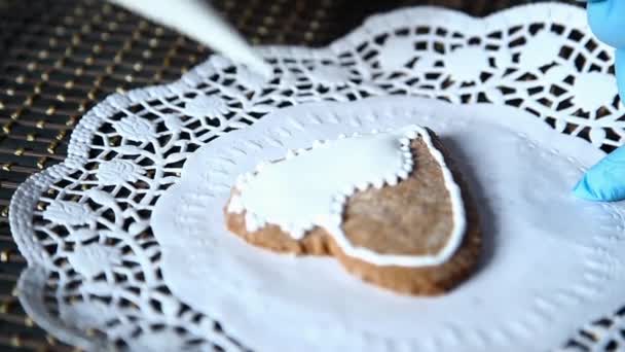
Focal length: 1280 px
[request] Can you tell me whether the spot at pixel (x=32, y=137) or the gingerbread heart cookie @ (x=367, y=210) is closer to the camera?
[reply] The gingerbread heart cookie @ (x=367, y=210).
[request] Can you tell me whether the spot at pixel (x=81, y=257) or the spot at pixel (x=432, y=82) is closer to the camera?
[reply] The spot at pixel (x=81, y=257).
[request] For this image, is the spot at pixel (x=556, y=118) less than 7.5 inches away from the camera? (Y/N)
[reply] N.
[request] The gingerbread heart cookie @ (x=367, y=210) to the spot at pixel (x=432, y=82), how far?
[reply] 3.7 inches.
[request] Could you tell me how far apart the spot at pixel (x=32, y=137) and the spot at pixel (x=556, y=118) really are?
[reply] 6.8 inches.
